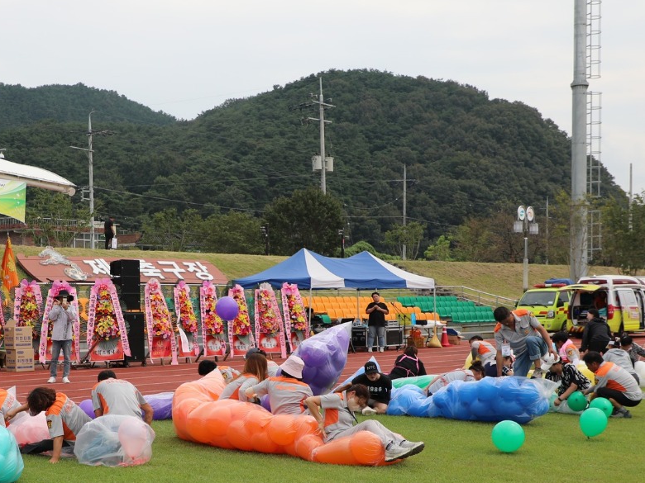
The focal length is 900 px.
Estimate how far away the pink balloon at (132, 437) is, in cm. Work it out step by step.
Edges: (134, 417), (134, 464)
Physical size ≈ 42.8 cm
Size in the image = 464 - 417 = 47 px
Depth = focal length · physical size / size in the image = 900 · 42.8 / 47 = 819.6 cm
